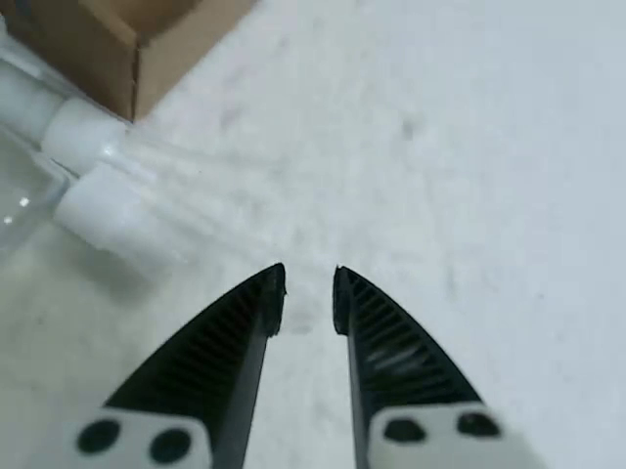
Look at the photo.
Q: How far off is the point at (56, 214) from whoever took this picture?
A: The depth is 5.6 in.
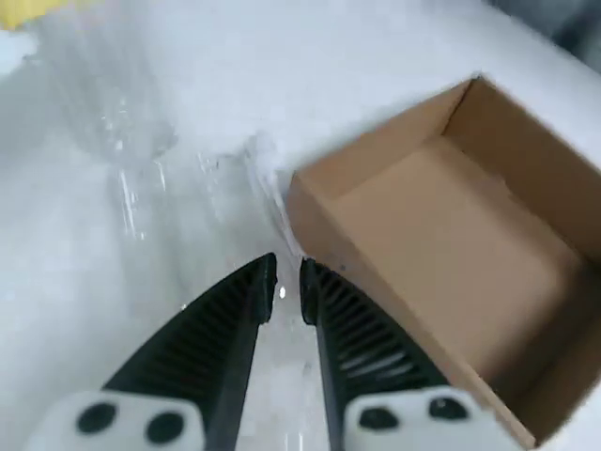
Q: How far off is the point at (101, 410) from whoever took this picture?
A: The depth is 2.9 in.
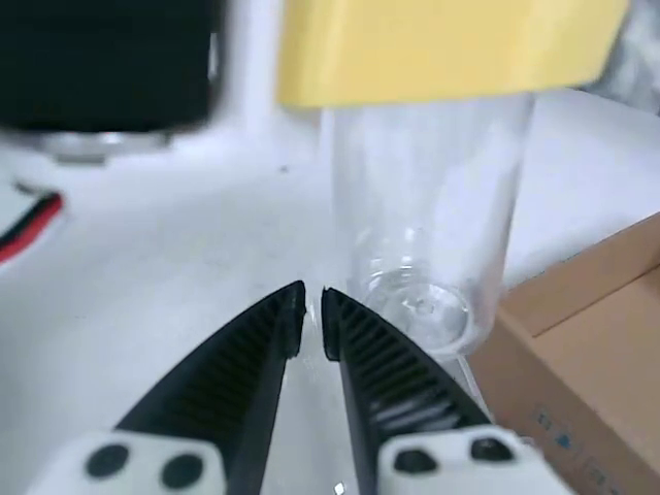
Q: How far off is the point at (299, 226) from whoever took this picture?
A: The depth is 12.2 in.
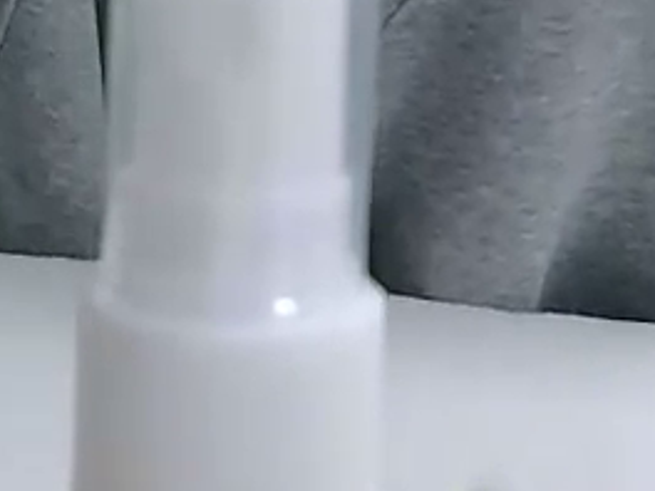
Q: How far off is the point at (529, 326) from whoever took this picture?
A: The depth is 18.8 in.
